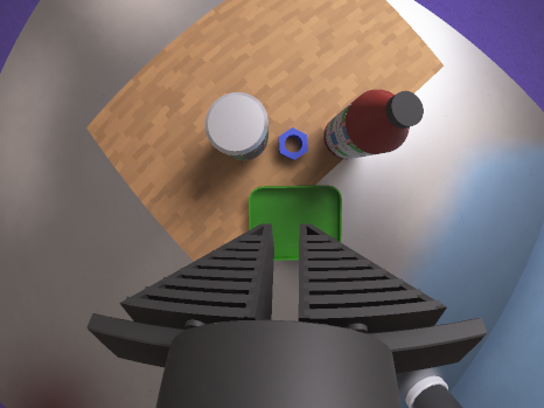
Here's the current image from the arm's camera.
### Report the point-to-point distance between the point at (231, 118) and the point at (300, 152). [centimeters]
13.3 cm

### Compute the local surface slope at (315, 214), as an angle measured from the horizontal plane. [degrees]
0°

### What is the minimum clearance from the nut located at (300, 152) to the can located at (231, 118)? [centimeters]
1.4 cm

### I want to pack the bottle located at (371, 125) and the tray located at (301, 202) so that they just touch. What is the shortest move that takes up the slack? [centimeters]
4.2 cm

